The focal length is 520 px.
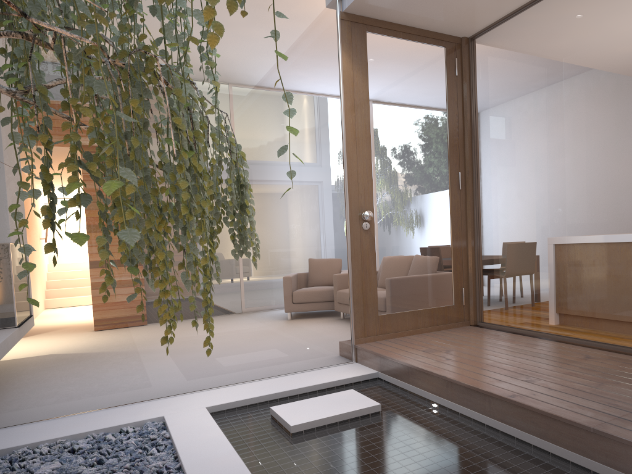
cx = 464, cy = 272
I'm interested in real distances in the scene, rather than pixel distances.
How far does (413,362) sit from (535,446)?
1.16m

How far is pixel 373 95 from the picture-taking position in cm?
397

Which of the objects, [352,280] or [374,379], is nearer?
[374,379]

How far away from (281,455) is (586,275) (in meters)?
2.16

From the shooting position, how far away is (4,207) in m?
2.78

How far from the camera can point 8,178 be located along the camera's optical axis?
278 cm

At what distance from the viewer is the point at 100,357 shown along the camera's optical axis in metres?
3.04

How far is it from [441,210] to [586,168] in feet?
4.46

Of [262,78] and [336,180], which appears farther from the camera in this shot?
[336,180]

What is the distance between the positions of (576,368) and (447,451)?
96 centimetres

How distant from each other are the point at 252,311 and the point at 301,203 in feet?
2.68

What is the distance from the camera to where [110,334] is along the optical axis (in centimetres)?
306

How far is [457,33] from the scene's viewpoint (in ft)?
14.1

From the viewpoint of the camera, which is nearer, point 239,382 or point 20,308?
point 20,308

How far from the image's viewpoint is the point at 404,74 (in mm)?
4113

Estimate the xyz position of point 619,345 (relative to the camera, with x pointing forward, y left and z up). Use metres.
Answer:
(3.31, -1.02, -0.47)

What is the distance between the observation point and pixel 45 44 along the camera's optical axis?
105 cm

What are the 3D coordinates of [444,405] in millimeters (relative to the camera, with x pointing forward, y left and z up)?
(2944, 84, -758)

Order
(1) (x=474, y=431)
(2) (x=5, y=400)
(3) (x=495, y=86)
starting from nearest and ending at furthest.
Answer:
(1) (x=474, y=431) → (2) (x=5, y=400) → (3) (x=495, y=86)

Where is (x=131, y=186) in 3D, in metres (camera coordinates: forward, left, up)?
(1.01, 0.65, 0.17)

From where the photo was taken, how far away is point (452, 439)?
97.2 inches

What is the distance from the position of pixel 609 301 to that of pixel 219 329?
2.55m

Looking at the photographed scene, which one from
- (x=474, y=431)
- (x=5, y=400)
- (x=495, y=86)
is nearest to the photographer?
(x=474, y=431)
